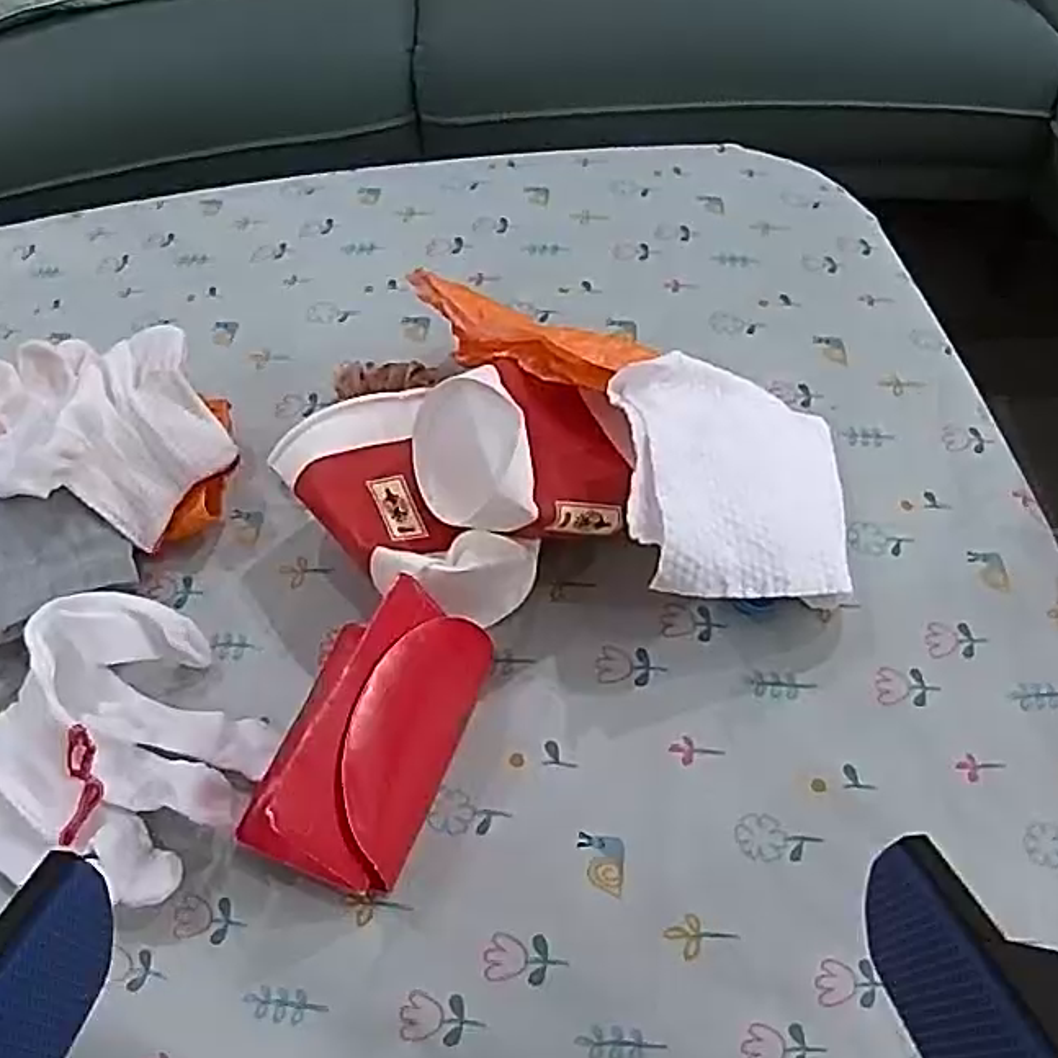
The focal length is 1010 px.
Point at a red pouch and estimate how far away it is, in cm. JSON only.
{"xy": [355, 775], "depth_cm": 28.7}
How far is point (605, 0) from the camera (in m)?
0.87
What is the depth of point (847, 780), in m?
0.30
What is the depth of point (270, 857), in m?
0.29
